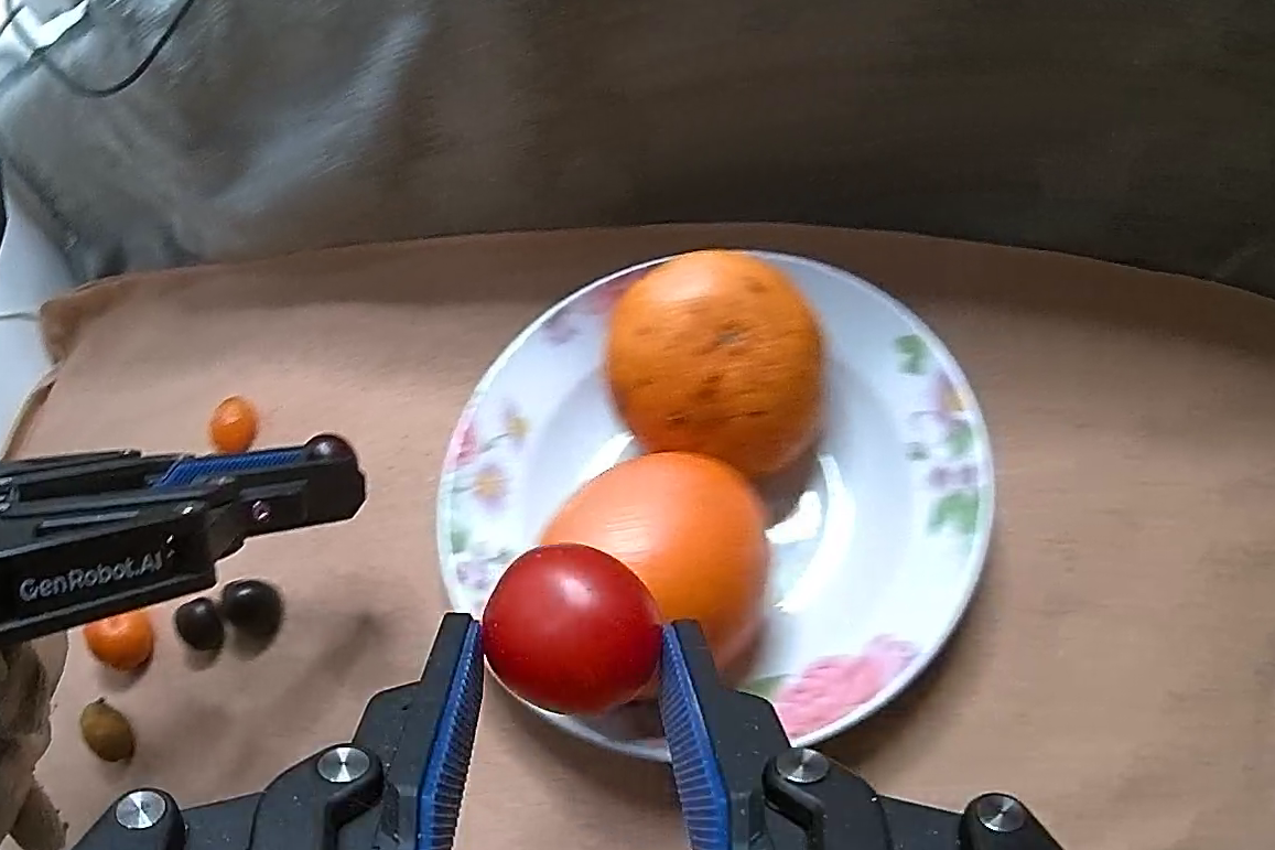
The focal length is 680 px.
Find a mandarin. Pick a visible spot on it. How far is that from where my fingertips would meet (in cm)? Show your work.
Where the fingertips would meet: at (568, 654), depth ≈ 12.9 cm
Mandarin: at (714, 343), depth ≈ 19.0 cm
Forward = object depth − fingertip depth = 19.0 − 12.9 = 6.1 cm
Right of the fingertips ≈ 4.2 cm
Down from the fingertips ≈ -7.2 cm
Straight-line distance = √(forward² + right² + down²) = √(6.1² + 4.2² + (-7.2)²) = 10.3 cm
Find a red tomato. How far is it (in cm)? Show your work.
Pixel: (573, 632)
Edge pixels: (501, 578), (644, 685)
Size in pixels = √((644 − 501)² + (685 − 578)²) = 179 px
Real size ≈ 3.2 cm
Distance = focal length × real size ÷ size in pixels = 680 × 3.2 ÷ 179 = 12.2 cm
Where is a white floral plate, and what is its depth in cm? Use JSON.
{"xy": [879, 531], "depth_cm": 19.7}
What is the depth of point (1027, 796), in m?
0.153
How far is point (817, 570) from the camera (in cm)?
20.4
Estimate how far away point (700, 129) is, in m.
0.224
